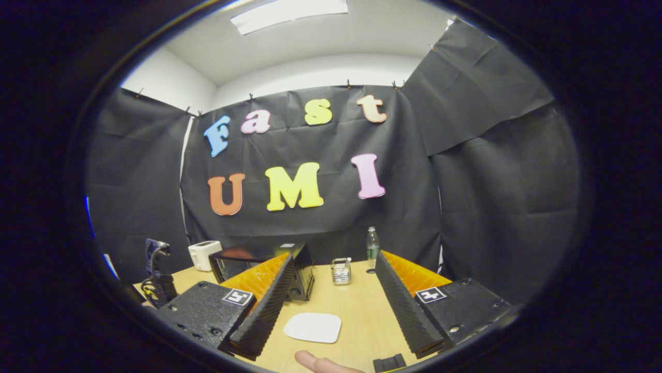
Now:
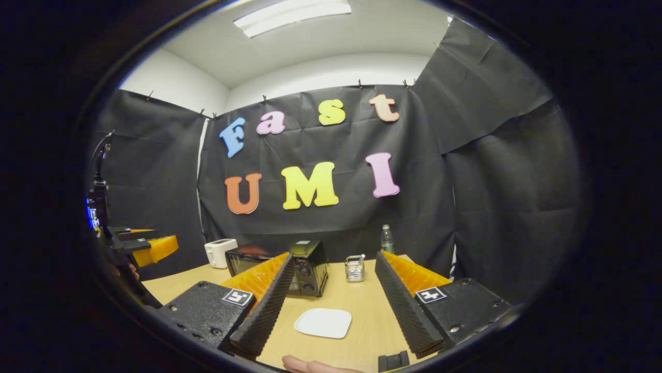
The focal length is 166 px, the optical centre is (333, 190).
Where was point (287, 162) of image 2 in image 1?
[271, 162]
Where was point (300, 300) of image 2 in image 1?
[289, 303]
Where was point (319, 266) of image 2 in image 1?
[305, 269]
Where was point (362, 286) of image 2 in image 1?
[350, 289]
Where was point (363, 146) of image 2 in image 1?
[349, 147]
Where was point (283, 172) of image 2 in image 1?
[267, 172]
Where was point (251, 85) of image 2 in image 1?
[239, 83]
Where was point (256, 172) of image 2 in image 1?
[240, 172]
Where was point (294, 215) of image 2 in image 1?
[278, 216]
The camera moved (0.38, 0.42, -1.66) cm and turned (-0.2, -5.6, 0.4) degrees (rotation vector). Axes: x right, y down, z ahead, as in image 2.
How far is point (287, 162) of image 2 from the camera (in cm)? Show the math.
Same point in image 1: (271, 162)
Lens distortion: small
Without the rotation = (271, 162) rotated by (0.2, 5.6, -0.4) degrees = (289, 163)
Disparity in x = 289 - 287 = 2 px, too small to triangulate
Estimated depth ≈ 107.8 cm
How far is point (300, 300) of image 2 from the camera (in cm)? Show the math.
Same point in image 1: (289, 303)
Lens distortion: too large to triangulate
Estimated depth ≈ 45.1 cm
